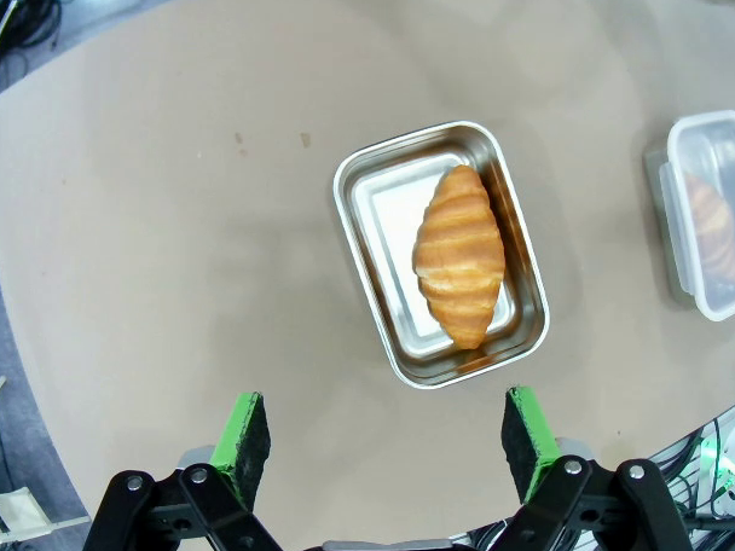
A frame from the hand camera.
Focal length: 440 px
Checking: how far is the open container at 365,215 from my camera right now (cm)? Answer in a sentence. Looking through the camera, the open container at 365,215 is about 35.9 centimetres away.
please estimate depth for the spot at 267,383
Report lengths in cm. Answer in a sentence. The camera is separated from the spot at 267,383 by 37.3 centimetres.
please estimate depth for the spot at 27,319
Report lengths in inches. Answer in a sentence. The estimated depth of the spot at 27,319 from the camera is 14.3 inches.
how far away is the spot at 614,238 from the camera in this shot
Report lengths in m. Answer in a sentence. The range from the camera to the spot at 614,238 is 0.365 metres.
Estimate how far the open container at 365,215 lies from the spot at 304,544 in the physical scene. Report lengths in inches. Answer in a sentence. The spot at 304,544 and the open container at 365,215 are 13.2 inches apart.
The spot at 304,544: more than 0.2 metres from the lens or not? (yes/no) yes
